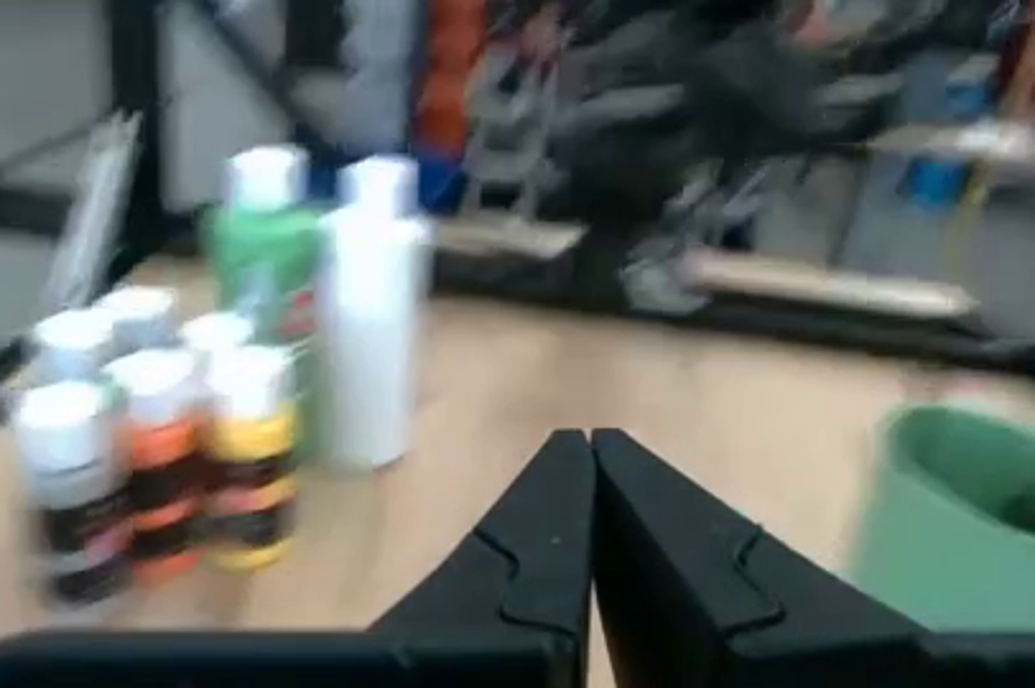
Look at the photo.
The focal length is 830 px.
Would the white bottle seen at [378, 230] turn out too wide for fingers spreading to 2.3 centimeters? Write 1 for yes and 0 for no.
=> 1
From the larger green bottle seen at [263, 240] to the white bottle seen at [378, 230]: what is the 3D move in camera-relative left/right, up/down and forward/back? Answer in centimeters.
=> right 5.0, then up 0.6, then forward 1.4
